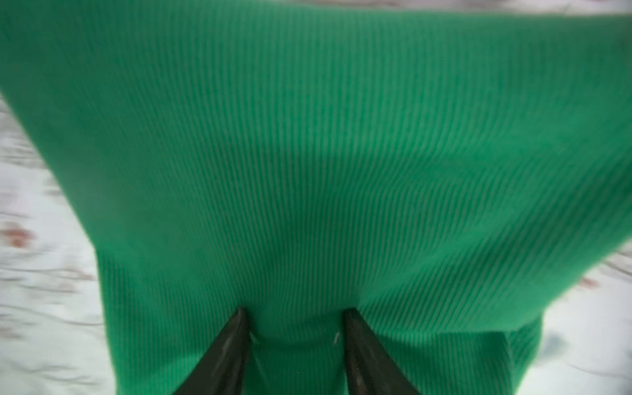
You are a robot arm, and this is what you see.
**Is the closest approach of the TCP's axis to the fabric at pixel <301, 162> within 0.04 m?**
no

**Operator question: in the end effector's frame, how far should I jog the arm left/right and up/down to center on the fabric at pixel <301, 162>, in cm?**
right by 0.2 cm, then up by 6.4 cm

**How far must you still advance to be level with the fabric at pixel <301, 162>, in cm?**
roughly 0.8 cm

